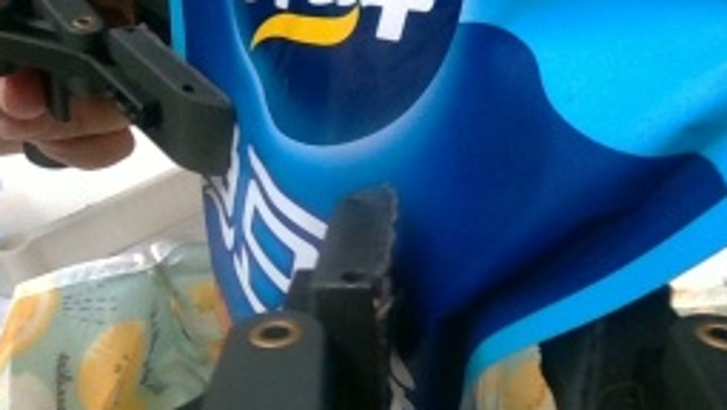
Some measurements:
How much distance separates the camera from pixel (258, 271)? Answer in cm.
Answer: 13.7 centimetres.
Distance of pixel (545, 405) from the lens? Answer in cm.
Answer: 24.3 centimetres.
What's the distance to pixel (694, 405) from the camera position? Answer in cm.
Answer: 5.9 centimetres.
Tell me the distance from the viewpoint to pixel (440, 283). Answer in cm.
Answer: 8.1 centimetres.
I want to know how far pixel (238, 123) is from the camera. Answer in cm.
Answer: 14.6 centimetres.
